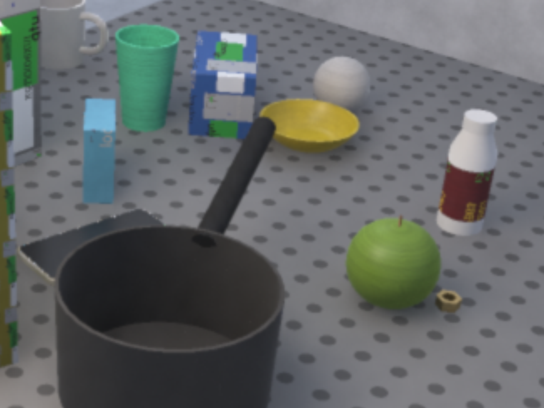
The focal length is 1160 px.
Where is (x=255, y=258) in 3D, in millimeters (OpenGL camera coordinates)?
(-13, -42, -903)

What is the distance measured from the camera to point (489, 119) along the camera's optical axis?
1106mm

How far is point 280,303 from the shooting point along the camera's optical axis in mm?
843

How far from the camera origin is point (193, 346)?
93.9 cm

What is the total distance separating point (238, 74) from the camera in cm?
126.1

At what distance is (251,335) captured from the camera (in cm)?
80.5

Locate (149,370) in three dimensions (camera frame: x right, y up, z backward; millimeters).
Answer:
(-83, -114, -787)

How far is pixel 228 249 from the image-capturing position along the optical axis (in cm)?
92.0

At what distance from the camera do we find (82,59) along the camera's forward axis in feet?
4.73

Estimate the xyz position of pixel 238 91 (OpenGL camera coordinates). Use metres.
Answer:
(-0.037, 0.123, -1.263)

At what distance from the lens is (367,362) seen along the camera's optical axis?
37.44 inches

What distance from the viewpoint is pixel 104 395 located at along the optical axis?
810 millimetres
